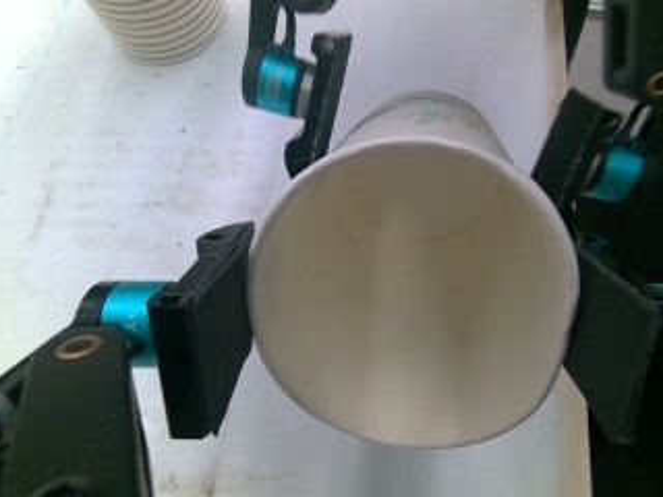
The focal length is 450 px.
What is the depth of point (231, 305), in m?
0.085
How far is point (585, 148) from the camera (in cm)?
10.9
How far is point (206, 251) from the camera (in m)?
0.088
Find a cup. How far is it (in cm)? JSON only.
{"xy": [415, 301], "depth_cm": 13.4}
